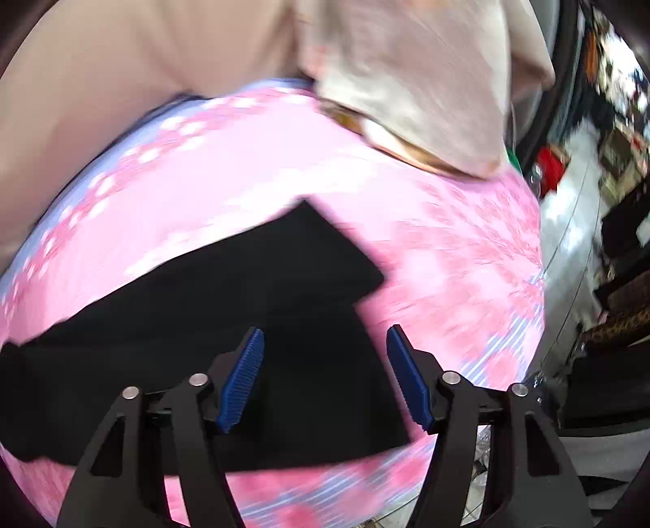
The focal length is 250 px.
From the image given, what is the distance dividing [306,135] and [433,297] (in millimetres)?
263

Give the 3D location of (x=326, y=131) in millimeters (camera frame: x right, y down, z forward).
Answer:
(6, -190, 320)

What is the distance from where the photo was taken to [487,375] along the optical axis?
170mm

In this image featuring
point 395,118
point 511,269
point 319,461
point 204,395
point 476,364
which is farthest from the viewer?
point 395,118

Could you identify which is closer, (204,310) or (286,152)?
(204,310)

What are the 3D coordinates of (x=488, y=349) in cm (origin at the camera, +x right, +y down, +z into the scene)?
(15.2, 7.7, 18.3)

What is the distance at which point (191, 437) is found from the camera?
44mm

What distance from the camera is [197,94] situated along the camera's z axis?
13.88 inches

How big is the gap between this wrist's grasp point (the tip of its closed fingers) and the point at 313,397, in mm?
73

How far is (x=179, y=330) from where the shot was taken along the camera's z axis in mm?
185

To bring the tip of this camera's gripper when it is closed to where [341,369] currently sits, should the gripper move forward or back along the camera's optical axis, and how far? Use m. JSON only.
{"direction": "forward", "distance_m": 0.051}

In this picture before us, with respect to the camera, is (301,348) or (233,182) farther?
(233,182)

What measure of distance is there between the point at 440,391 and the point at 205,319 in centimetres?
18.6

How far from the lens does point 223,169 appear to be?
278 millimetres

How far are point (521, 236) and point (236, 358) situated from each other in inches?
13.36

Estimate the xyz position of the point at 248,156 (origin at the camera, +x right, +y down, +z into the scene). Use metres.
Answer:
(-0.095, -0.139, 0.289)

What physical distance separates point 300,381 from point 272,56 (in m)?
0.527

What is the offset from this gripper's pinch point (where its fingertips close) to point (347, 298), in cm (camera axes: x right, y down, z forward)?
(2.0, -0.8, 8.2)

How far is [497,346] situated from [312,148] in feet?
1.020

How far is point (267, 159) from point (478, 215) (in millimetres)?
272

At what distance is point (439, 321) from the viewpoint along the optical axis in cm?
20.0

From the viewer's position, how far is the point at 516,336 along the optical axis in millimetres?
185

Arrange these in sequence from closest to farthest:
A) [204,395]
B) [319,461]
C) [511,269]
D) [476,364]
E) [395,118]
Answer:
[204,395], [319,461], [476,364], [511,269], [395,118]

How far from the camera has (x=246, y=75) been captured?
368 mm

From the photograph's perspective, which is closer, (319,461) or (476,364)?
(319,461)

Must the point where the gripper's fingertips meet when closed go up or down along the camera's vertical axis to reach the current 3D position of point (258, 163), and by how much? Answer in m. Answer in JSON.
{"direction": "up", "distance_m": 0.161}

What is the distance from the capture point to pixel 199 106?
1.192ft
